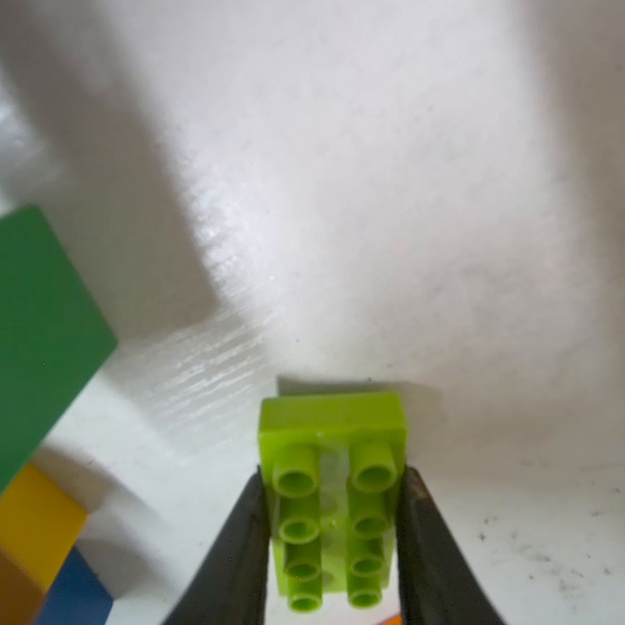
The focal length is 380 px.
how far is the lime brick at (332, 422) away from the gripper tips about 2.3 centimetres
